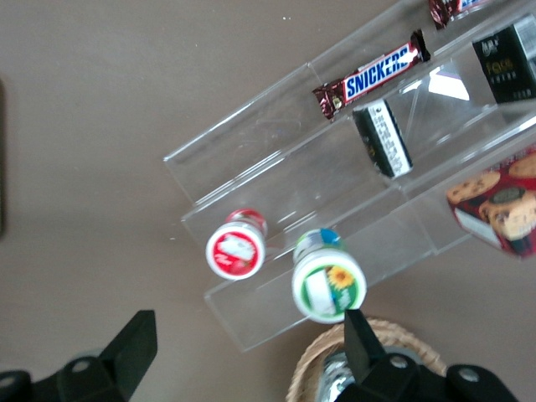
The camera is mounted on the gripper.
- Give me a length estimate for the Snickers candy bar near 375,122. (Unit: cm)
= 7.5
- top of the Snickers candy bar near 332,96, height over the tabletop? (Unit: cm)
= 5.1
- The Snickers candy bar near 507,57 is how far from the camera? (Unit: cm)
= 29.8
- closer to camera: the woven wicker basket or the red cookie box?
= red cookie box
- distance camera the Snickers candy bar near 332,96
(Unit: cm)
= 40.2
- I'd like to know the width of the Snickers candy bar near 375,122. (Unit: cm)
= 3.6
